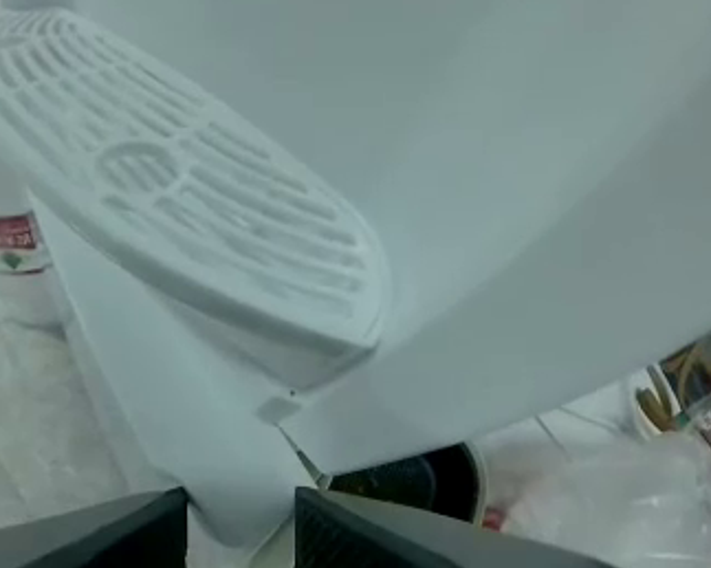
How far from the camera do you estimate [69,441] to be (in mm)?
299

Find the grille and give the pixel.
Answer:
[181,197]

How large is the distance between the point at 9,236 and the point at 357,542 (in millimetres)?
408

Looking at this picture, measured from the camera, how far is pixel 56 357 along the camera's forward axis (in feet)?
1.14

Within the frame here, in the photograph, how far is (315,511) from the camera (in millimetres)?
90

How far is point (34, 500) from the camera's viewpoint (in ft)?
0.76

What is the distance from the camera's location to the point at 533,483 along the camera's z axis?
0.34 metres

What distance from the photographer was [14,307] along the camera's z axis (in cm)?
30.2

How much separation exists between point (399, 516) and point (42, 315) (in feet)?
1.70

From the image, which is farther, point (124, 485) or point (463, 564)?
point (124, 485)

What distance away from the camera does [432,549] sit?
0.07 m

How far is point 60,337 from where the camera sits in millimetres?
368

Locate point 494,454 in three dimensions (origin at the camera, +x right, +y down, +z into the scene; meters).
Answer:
(0.180, 0.198, 0.384)

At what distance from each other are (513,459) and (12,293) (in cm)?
67.8

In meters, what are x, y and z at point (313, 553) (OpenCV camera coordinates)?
(-0.008, 0.086, 0.087)

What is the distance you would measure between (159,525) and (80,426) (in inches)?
16.54
